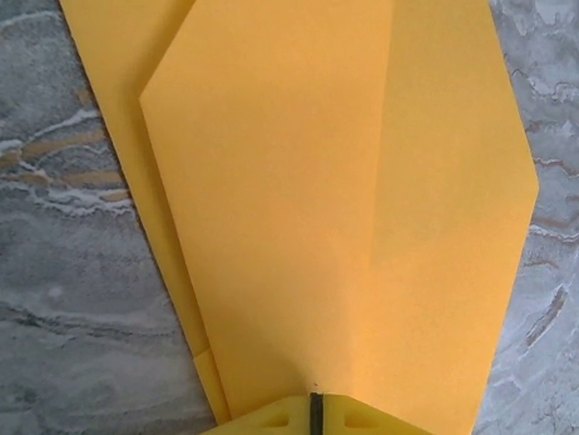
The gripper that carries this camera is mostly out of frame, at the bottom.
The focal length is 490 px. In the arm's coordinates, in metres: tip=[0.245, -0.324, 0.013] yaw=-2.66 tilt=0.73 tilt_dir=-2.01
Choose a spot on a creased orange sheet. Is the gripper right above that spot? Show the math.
Creased orange sheet: at (339, 143)
Going straight down, the gripper lands at: (304, 421)
Error right in the image ≈ 0.006 m
Error up in the image ≈ 0.053 m
Image right, in the arm's axes = (cos(yaw), sin(yaw)) = (cos(-2.66), sin(-2.66)) = (-0.886, -0.463)
Image up, in the arm's axes = (-sin(yaw), cos(yaw)) = (0.463, -0.886)
Move = error right × image right + error up × image up = 0.006 × (-0.886, -0.463) + 0.053 × (0.463, -0.886) = (0.019, -0.050) m
Goal = tip + move = (0.245, -0.324) + (0.019, -0.050) = (0.264, -0.374) m
Length of the move = √(0.019² + (-0.050)²) = 0.053 m
Lined up (within 0.02 m)? 0.053 ≥ 0.02, so no
